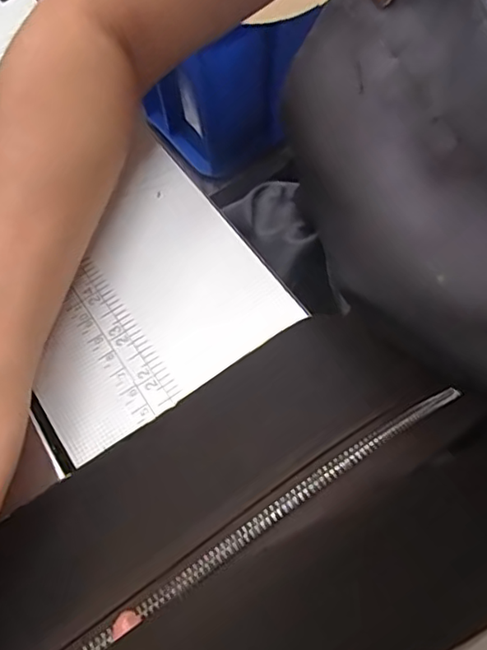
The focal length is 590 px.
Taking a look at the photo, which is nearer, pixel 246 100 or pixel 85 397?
pixel 85 397

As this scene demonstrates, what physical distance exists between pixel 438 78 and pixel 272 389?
0.132m

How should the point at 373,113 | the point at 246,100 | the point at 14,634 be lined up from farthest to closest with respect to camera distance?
the point at 246,100, the point at 373,113, the point at 14,634

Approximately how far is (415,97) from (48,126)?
144 millimetres

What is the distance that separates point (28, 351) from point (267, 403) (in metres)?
0.096

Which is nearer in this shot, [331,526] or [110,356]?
[331,526]

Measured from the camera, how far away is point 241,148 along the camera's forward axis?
60.8cm

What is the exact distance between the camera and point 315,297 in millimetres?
427

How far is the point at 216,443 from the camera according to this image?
23.6cm

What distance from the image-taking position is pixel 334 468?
0.750 ft

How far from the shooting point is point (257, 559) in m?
0.209

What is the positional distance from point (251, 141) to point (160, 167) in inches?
13.01

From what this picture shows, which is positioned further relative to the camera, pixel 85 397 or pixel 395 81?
pixel 85 397

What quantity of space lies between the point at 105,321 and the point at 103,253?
1.35 inches

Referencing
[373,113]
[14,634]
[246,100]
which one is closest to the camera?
[14,634]

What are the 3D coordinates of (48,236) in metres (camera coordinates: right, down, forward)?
(-0.079, -0.036, 0.232)

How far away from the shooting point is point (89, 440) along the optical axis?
9.67 inches

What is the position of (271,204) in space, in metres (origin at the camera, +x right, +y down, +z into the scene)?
(0.024, -0.106, 0.518)

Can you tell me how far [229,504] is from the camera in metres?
0.226

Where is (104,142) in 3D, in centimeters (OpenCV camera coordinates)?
(-6.1, -8.0, 25.4)

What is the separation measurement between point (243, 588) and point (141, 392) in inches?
3.55

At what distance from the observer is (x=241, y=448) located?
234 millimetres

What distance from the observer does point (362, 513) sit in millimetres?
220
